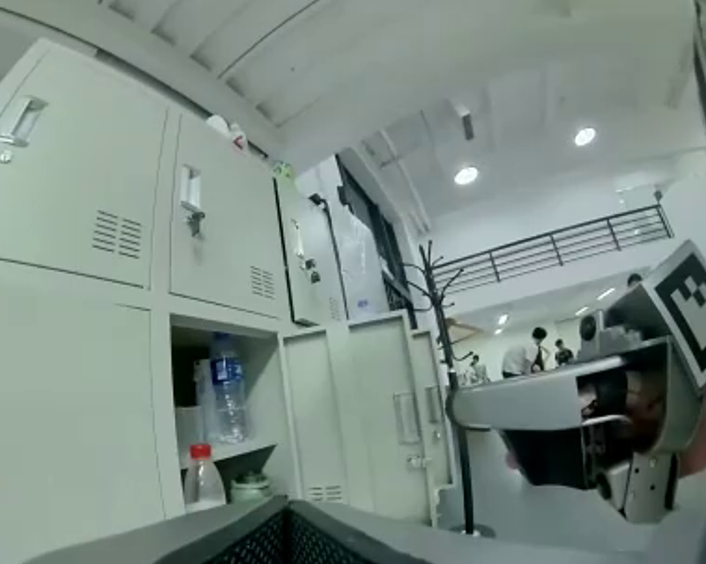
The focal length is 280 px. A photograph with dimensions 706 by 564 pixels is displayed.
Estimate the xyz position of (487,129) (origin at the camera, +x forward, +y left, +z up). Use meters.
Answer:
(4.449, -2.176, 2.497)

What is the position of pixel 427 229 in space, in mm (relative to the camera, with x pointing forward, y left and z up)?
(6468, -1642, 1169)

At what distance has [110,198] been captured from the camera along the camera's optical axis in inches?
12.29

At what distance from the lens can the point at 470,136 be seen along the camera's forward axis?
4.500 meters

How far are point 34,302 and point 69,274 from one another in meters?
0.056

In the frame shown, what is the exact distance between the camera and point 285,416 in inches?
20.00

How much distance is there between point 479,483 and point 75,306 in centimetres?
291.1

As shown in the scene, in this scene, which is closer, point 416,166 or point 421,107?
point 421,107

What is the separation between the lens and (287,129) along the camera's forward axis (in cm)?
173.0

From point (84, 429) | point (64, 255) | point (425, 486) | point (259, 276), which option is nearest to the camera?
point (84, 429)

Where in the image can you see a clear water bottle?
[228,393]

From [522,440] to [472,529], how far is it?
1604 millimetres

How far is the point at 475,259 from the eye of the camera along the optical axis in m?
5.949

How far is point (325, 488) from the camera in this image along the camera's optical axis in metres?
0.435

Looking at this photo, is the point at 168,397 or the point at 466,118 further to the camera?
the point at 466,118

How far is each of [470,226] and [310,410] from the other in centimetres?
628.9

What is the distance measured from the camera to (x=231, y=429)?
43.3 cm

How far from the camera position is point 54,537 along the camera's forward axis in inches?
3.72
